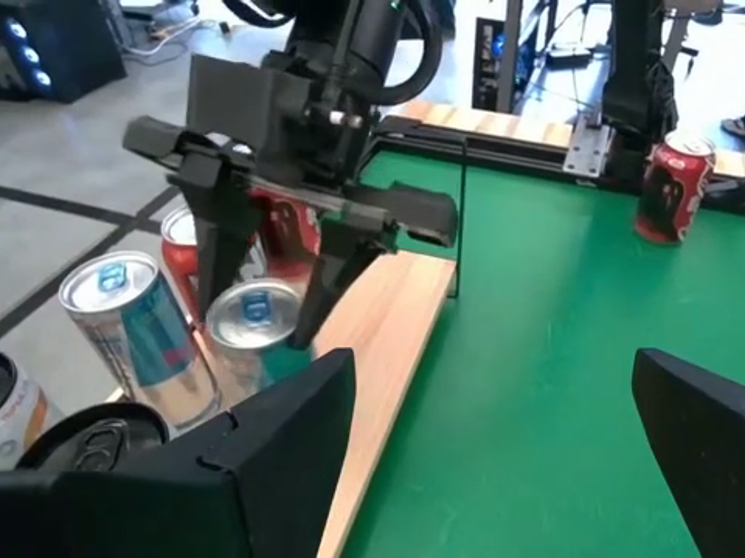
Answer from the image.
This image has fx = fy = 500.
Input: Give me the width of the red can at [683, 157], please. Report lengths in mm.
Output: roughly 65 millimetres
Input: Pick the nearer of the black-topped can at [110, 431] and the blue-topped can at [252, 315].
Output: the black-topped can
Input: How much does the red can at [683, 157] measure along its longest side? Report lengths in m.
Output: roughly 0.130 metres
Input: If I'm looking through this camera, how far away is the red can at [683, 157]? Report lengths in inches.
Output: roughly 21.1 inches
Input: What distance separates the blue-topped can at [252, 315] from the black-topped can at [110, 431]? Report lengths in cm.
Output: roughly 9.4 centimetres
